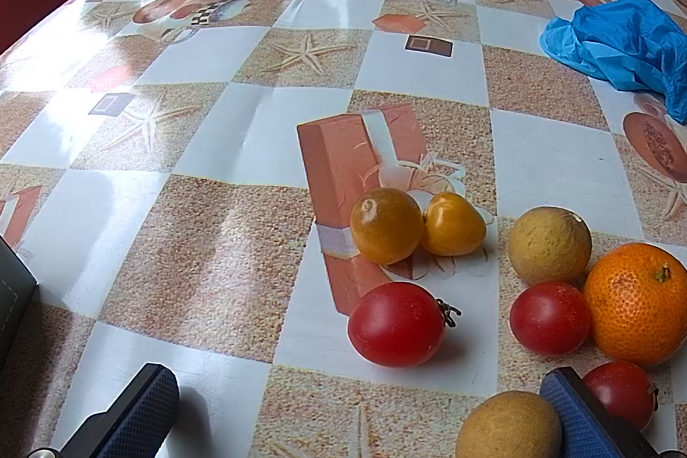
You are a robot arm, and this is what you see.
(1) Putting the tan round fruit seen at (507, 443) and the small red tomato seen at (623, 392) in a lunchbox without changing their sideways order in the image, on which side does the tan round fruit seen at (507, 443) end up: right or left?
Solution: left
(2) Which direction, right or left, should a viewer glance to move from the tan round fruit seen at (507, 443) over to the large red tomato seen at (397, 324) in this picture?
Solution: left
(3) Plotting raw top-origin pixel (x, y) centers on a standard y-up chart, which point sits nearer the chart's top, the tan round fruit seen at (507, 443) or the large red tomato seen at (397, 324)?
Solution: the tan round fruit
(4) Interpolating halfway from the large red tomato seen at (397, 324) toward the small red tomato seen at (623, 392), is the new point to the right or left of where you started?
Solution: right
